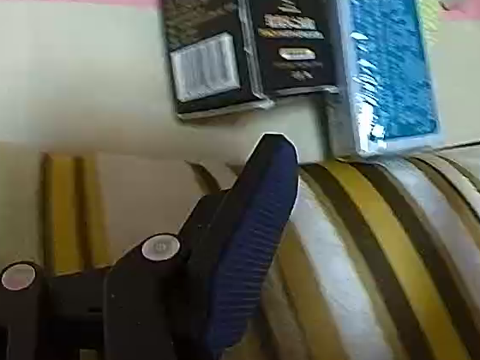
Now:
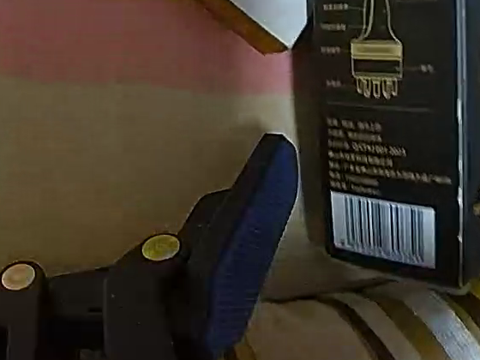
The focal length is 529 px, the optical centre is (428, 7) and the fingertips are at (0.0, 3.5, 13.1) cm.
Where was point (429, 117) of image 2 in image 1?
out of view
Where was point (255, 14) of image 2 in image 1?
out of view
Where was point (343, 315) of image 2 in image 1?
[194, 169]
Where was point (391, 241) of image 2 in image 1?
[210, 76]
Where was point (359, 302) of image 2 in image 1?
[214, 161]
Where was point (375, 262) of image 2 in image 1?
[204, 102]
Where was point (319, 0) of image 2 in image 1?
out of view
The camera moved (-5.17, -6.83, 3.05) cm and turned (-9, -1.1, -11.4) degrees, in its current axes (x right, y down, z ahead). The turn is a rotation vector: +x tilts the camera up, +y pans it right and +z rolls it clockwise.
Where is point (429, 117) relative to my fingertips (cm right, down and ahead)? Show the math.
Match in image 1: out of view, so can't triangulate
Depth ≈ 10.9 cm
Right of the camera = (x − centre x) × depth ÷ focal length = (429 − 428) × 10.9 ÷ 529 = 0.0 cm
Down from the camera = (y − centre y) × depth ÷ focal length = (117 − 7) × 10.9 ÷ 529 = 2.3 cm
From the fingertips = (right, down, depth) − fingertips = (0.0, 2.3, 10.9) − (0.0, 3.5, 13.1) = (0.0, -1.2, -2.2) cm
Between the fingers? maybe
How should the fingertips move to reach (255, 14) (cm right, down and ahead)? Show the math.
Match in image 1: out of view, so can't triangulate
Depth ≈ 11.7 cm
Right of the camera ≈ -4.0 cm
Down from the camera ≈ 0.1 cm
From the fingertips = (right, down, depth) − fingertips = (-4.0, 0.1, 11.7) − (0.0, 3.5, 13.1) = (-4.0, -3.4, -1.4) cm
Between the fingers? no
